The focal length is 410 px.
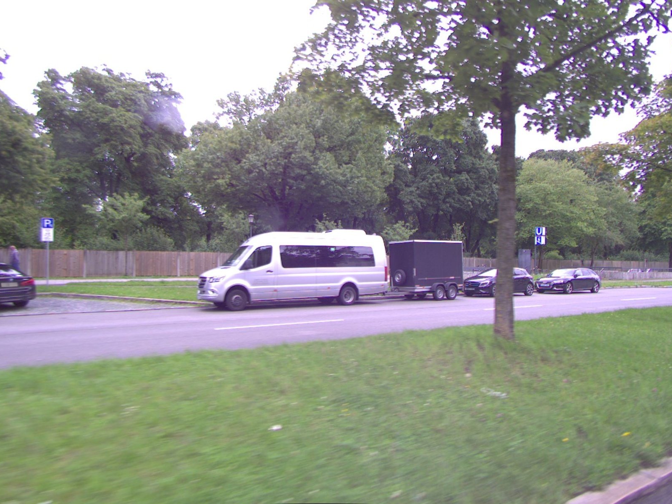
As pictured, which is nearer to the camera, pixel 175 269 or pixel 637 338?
pixel 637 338

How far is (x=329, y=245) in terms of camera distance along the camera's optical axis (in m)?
15.4

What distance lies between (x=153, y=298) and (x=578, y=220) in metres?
46.5

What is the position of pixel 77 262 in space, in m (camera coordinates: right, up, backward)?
(-17.46, -0.67, -27.43)

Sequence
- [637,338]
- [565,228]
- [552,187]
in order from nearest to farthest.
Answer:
[637,338], [552,187], [565,228]

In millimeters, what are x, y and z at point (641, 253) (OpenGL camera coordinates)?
(54792, -346, -75842)

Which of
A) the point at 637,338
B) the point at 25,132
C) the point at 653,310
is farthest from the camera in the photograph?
the point at 25,132

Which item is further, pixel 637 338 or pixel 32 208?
pixel 32 208

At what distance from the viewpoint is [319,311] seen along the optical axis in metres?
12.1

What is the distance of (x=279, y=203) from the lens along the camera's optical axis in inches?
936

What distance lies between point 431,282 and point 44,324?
13.9 m

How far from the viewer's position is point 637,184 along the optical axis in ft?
32.7

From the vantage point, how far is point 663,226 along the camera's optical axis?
50.3 meters

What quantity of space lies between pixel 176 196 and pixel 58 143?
9946 mm

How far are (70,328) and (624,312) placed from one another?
12.7 m

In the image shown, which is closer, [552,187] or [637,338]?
[637,338]

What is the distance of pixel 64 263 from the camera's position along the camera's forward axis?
88.6ft

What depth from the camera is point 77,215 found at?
32.2 m

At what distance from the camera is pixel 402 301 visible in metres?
15.3

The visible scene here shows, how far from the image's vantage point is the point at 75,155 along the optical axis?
3097 cm

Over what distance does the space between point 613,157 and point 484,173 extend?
39.1m

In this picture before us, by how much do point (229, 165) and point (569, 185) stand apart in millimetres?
39584

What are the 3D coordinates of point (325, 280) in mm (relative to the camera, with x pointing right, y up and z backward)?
(-386, -998, -15122)
